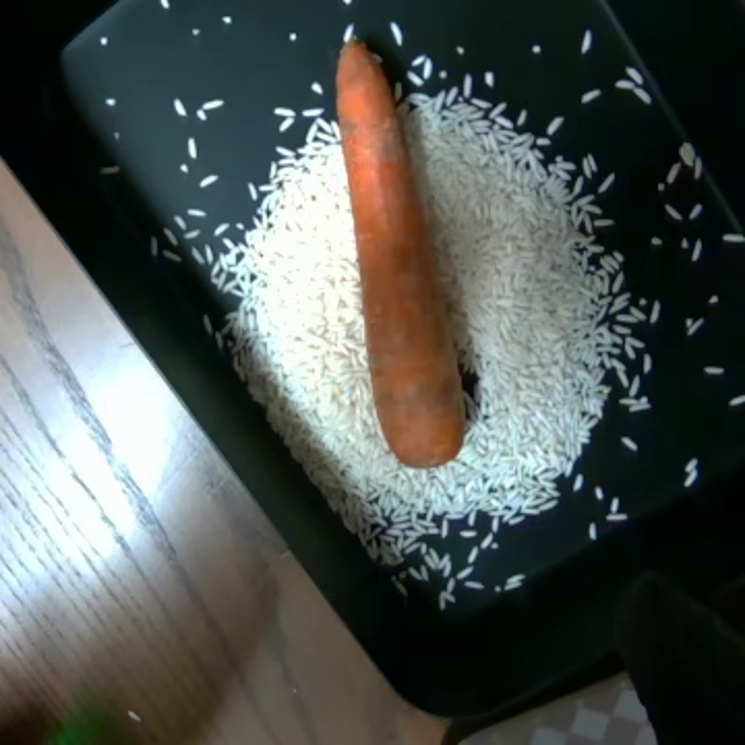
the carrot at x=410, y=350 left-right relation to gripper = right
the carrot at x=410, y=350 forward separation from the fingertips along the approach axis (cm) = 12
